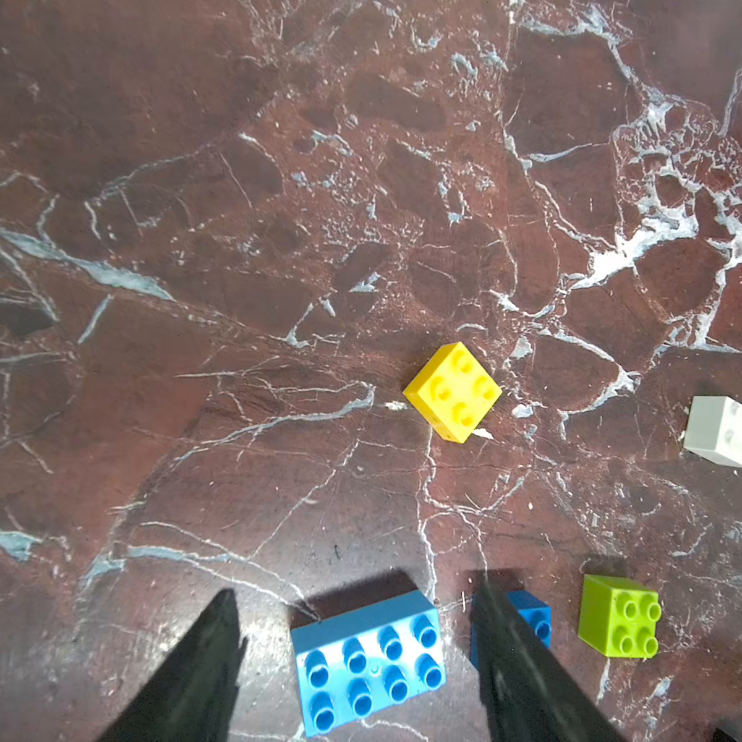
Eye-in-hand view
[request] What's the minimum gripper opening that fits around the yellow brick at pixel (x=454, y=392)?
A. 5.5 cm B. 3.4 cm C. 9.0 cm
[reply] B
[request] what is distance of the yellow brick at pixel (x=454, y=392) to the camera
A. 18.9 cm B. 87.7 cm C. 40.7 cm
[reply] A
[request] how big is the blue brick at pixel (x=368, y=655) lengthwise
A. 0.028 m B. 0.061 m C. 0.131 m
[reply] B
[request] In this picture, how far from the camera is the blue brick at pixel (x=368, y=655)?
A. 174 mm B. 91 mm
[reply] A
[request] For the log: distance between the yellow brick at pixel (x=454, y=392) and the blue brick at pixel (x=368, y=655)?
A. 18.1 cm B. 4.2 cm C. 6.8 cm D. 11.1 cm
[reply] D
